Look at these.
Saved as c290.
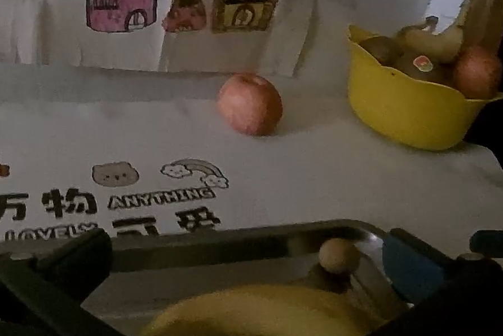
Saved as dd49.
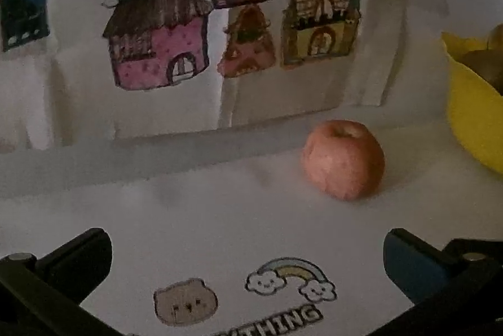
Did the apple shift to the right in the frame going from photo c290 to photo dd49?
yes
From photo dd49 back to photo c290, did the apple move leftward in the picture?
yes
